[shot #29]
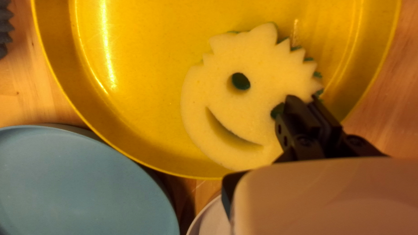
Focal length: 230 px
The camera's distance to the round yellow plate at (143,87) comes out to 0.204 m.
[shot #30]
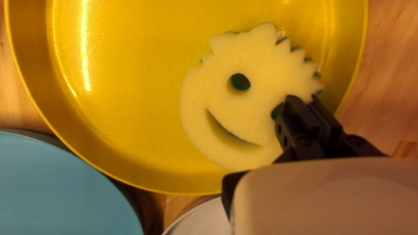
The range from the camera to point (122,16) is 0.176 m.
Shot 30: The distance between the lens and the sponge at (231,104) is 0.158 m.
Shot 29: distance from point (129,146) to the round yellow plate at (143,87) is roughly 0.056 m
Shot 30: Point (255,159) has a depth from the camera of 0.166 m.
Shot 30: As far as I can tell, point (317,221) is 0.061 m from the camera.
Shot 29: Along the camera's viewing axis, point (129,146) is 0.213 m out.
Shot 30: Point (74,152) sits 0.194 m from the camera.
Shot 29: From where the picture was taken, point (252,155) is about 0.165 m away.
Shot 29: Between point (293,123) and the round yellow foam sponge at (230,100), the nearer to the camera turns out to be point (293,123).
